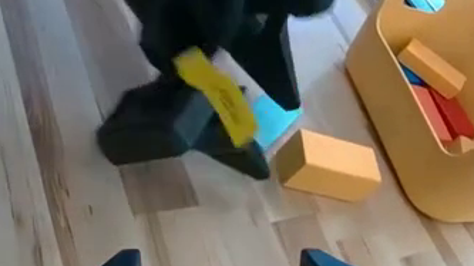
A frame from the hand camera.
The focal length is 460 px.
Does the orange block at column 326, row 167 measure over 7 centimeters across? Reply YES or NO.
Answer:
NO
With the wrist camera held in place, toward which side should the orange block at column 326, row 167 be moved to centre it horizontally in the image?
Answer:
left
